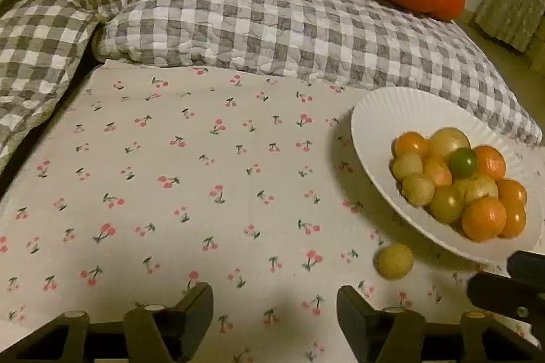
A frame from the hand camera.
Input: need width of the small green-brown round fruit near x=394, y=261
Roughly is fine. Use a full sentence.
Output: A gripper closing on the small green-brown round fruit near x=394, y=261 needs an opening of about 3cm.
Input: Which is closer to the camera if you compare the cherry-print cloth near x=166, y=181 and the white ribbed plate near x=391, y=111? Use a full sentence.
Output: Checking the cherry-print cloth near x=166, y=181 against the white ribbed plate near x=391, y=111, the one with less depth is the cherry-print cloth.
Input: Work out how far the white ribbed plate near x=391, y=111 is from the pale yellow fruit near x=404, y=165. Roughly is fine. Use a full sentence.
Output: The vector from the white ribbed plate near x=391, y=111 to the pale yellow fruit near x=404, y=165 has a length of 8cm.
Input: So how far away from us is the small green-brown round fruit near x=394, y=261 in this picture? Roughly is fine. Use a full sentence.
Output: From where the picture was taken, the small green-brown round fruit near x=394, y=261 is about 26cm away.
